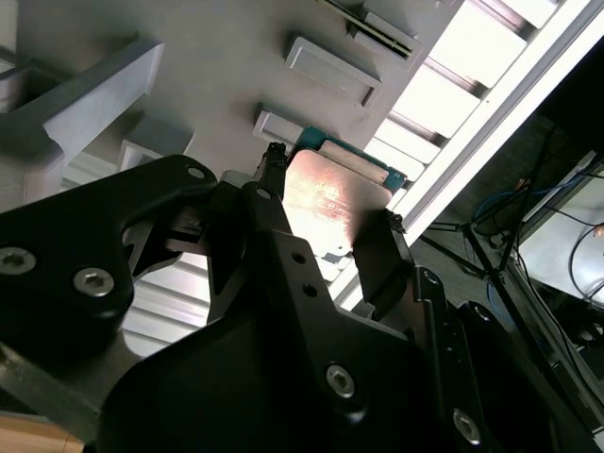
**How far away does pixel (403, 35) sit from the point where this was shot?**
The depth at pixel (403, 35) is 0.193 metres.

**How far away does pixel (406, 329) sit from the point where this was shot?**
The depth at pixel (406, 329) is 0.099 metres.

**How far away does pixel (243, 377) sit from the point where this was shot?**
The depth at pixel (243, 377) is 0.064 metres.

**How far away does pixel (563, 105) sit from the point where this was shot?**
The depth at pixel (563, 105) is 1.011 metres.

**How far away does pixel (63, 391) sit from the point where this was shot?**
The depth at pixel (63, 391) is 0.056 metres.

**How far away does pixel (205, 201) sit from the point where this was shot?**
The depth at pixel (205, 201) is 0.107 metres.

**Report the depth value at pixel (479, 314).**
From the viewpoint of this photo, pixel (479, 314) is 0.110 metres away.

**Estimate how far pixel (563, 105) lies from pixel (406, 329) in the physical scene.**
Pixel (406, 329) and pixel (563, 105) are 1.198 metres apart.

